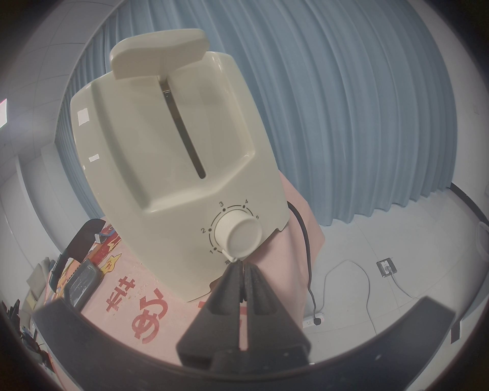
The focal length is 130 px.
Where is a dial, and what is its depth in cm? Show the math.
Position in the image: (236, 235)
Opposite edges: (221, 248), (255, 218)
Span in the image = √((255 − 221)² + (248 − 218)²) = 45 px
Physical span ≈ 2.7 cm
Distance = focal length × physical span / span in the image = 130 × 2.7 / 45 = 7.8 cm
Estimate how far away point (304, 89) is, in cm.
57.6
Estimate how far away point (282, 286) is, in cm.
8.4
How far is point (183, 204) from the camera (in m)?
0.068
